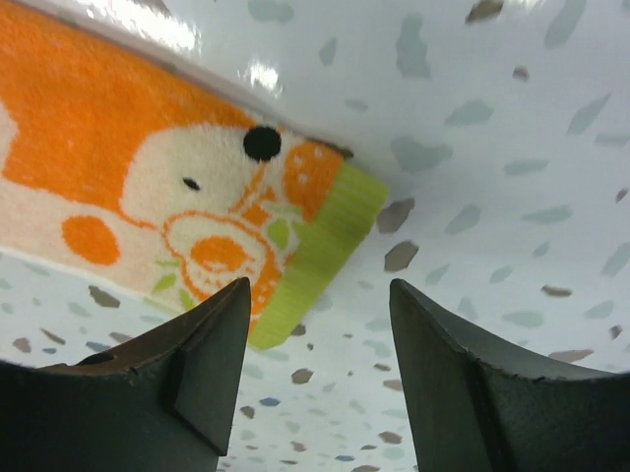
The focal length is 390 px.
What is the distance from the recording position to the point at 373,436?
29.3cm

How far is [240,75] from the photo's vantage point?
0.132 metres

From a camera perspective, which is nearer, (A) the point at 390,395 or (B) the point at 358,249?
(B) the point at 358,249

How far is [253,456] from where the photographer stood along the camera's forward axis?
34.6 centimetres

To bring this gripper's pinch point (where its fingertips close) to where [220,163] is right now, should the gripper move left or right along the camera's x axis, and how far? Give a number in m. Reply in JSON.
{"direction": "left", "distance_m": 0.039}

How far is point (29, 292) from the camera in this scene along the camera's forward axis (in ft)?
0.741

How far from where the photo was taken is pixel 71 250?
0.198 m

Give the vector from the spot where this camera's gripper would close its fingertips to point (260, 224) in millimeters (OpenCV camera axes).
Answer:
(-26, -25, 19)

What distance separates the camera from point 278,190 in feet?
0.516

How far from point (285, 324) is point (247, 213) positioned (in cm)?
7.4

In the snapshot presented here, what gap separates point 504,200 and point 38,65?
0.178m

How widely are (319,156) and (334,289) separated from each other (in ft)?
0.243

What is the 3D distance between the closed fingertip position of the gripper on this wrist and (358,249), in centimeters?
3.5

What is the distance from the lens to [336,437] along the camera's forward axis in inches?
11.88

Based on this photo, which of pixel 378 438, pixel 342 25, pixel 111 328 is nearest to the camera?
pixel 342 25

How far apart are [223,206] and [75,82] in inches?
2.70

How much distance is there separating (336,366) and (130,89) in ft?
0.599

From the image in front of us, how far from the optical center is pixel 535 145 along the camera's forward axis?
0.445 feet

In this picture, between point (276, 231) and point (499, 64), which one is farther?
point (276, 231)

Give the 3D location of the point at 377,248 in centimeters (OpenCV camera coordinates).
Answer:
(2.5, 0.3, 17.5)

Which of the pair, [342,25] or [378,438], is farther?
[378,438]

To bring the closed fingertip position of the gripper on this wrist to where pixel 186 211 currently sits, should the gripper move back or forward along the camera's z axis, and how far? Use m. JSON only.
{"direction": "forward", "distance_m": 0.019}

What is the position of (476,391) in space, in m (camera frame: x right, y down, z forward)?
(0.027, 0.026, 0.066)

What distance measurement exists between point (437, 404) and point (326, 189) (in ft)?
0.302

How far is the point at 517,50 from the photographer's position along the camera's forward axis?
0.118 metres

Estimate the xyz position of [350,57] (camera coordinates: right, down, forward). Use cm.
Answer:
(0.9, -6.0, 12.5)

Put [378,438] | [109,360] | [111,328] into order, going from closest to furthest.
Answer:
1. [109,360]
2. [111,328]
3. [378,438]
